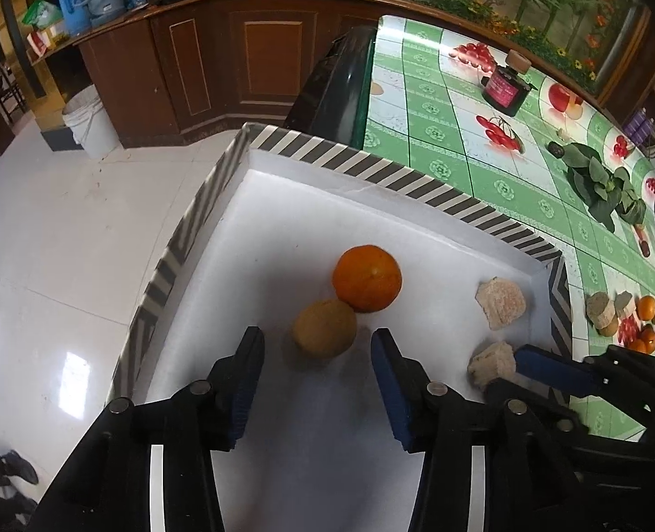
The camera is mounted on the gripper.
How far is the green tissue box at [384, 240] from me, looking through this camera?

Green tissue box not visible.

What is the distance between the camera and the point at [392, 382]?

Approx. 0.088 metres.

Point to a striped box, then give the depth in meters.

[365, 164], 0.145 metres

